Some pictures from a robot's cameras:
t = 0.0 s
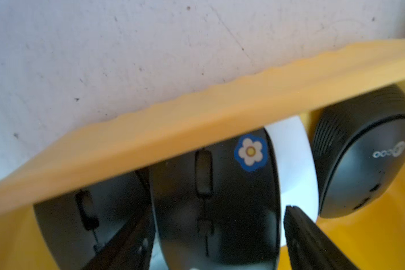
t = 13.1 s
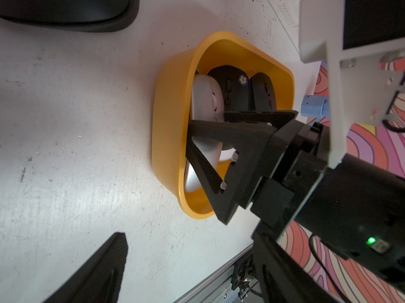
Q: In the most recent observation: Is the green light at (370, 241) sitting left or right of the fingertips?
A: For alignment with the green light at (370, 241), the direction of travel is right.
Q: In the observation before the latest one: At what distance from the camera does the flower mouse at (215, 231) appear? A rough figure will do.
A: The z-distance from the camera to the flower mouse at (215, 231) is 81 millimeters.
